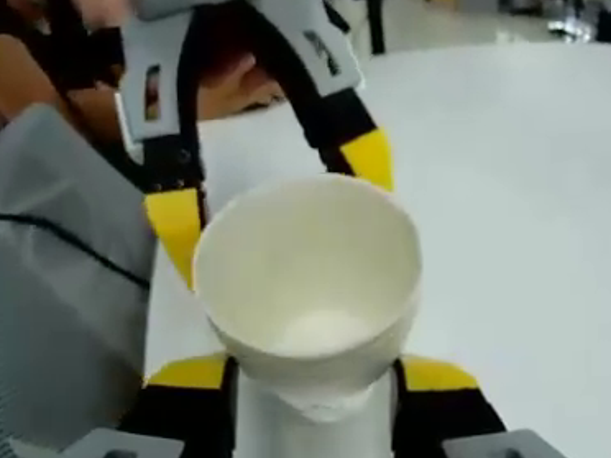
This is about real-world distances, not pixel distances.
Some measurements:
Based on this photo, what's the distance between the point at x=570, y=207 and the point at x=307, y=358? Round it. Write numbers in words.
Eleven inches.
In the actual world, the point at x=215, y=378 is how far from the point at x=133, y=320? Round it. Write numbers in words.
Eight inches.
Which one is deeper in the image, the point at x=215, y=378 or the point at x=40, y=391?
The point at x=40, y=391.
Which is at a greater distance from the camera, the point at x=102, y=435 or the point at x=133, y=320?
The point at x=133, y=320.
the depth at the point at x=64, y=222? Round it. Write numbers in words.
Nine inches.
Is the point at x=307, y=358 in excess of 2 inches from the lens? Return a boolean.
True
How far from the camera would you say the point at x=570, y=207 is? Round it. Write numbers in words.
Ten inches.
